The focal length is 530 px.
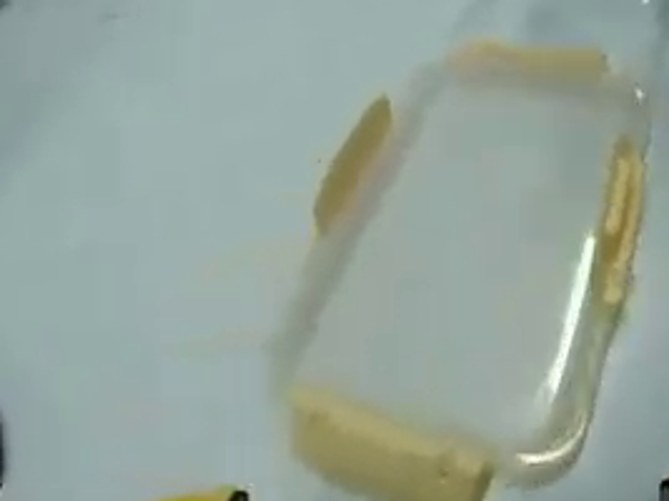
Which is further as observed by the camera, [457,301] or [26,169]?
[26,169]

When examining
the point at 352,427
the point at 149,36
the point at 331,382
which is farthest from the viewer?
the point at 149,36

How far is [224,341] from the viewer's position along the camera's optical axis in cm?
20.8

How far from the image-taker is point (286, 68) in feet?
0.981

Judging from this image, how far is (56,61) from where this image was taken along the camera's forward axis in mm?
463

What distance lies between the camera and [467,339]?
17.4 cm

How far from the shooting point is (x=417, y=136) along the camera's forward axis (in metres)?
0.234

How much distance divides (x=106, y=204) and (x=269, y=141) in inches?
4.16

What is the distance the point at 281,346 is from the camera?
0.648 ft

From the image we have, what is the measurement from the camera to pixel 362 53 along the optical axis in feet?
0.930

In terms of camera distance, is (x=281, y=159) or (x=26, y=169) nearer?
(x=281, y=159)

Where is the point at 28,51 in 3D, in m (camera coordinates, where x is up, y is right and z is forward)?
(0.228, -0.381, 0.531)

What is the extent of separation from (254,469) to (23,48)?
61.2 centimetres

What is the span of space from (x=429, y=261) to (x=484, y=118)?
0.077m

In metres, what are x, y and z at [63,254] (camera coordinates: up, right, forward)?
(-0.002, -0.157, 0.278)

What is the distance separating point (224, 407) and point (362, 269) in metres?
0.075

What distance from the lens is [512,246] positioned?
0.187 meters

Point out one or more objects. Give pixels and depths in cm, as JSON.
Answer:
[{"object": "round white table", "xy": [116, 146], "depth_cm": 31.8}]
